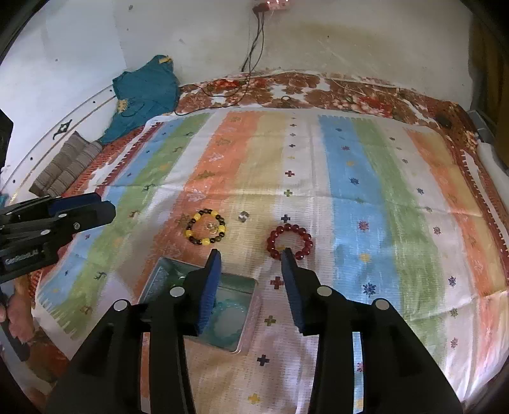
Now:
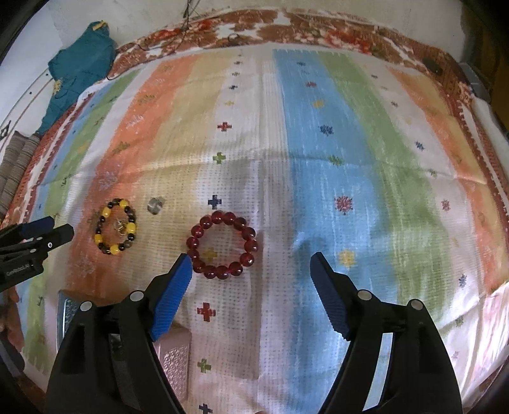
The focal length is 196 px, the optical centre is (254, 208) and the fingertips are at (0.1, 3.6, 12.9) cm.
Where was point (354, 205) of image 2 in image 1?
[369, 227]
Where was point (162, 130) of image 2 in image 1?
[242, 169]
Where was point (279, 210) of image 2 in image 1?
[325, 226]
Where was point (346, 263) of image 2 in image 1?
[364, 260]
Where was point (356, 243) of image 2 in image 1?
[370, 249]
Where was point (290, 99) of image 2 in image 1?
[331, 158]
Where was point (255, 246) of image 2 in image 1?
[311, 244]
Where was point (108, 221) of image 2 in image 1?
[198, 223]
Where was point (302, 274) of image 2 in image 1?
[338, 262]
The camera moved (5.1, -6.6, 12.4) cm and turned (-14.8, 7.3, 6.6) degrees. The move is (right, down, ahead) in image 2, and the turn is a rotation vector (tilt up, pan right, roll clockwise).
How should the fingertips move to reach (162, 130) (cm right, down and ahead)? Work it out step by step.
Match in image 1: (242, 169)
Lens distortion: too large to triangulate
Estimated depth ~ 27.2 cm
Right of the camera ~ -14.8 cm
Down from the camera ~ -12.5 cm
From the fingertips = (right, down, depth) - fingertips = (-14.8, -12.5, 27.2) - (0.1, 3.6, 12.9) = (-14.9, -16.1, 14.3) cm
Would closing now pinch that exact spot? no
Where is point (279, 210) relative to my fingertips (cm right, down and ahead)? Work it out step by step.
Match in image 1: (325, 226)
Lens distortion: small
Without the rotation = (325, 226) rotated by (14.8, -7.3, -6.6) degrees = (297, 169)
Shift in y = 169 - 210 = -41 px
Pixels from centre = 169 - 208 = -39 px
Depth = (focal length * move down - pixels from centre * move ahead) / shift = (196 * (-6.6) - (-39) * 12.4) / (-41) = (-1293.6 - (-483.6)) / (-41) = -810 / (-41) = 19.8 cm
Right of the camera = (x - centre x) * depth / focal length = (279 - 254) * 19.8 / 196 = 2.5 cm
Down from the camera = (y - centre y) * depth / focal length = (210 - 208) * 19.8 / 196 = 0.2 cm
From the fingertips = (right, down, depth) - fingertips = (2.5, 0.2, 19.8) - (0.1, 3.6, 12.9) = (2.4, -3.4, 6.9) cm
Would closing now pinch that exact spot? no
